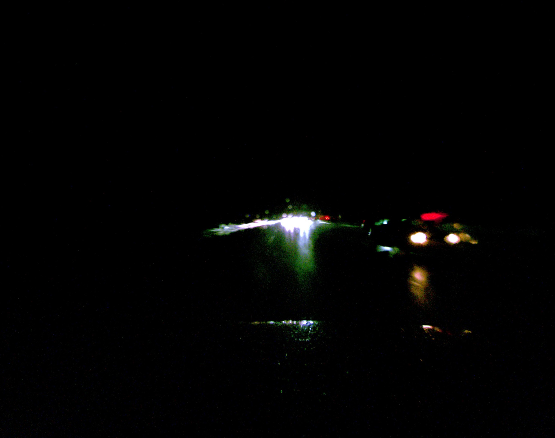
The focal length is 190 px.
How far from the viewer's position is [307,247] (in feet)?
37.5

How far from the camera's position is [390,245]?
28.9 ft

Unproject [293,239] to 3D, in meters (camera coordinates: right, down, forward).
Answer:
(1.22, 1.48, 15.46)

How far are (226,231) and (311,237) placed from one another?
8251mm

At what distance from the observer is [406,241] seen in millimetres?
8671

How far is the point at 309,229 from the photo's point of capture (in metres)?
27.6

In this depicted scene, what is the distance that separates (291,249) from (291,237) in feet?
22.3

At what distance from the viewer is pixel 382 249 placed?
356 inches

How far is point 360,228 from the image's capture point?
442 inches

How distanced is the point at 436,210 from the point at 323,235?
1918 inches

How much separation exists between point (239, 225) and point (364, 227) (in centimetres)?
1701

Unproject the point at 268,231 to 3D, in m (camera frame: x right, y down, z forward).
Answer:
(-1.46, 1.40, 27.29)

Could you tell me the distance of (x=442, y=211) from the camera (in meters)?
49.2

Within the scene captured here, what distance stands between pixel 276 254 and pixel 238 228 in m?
15.8

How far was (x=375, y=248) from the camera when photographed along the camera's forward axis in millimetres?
9391

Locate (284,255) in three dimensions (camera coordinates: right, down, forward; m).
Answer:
(0.28, 1.58, 9.01)

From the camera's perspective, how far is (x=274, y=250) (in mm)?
10289
